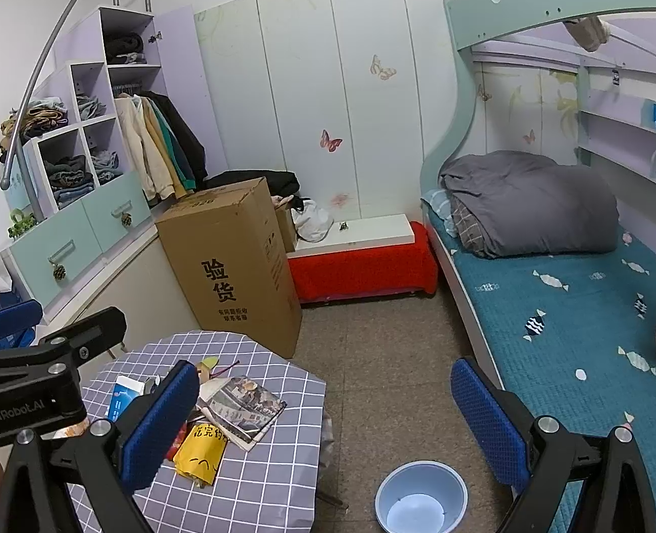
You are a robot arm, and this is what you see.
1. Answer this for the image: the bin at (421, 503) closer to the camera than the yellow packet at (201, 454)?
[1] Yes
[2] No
2
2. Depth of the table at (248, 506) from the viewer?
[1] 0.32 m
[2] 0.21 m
1
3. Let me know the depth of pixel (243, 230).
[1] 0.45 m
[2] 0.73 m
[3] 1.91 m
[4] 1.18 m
4
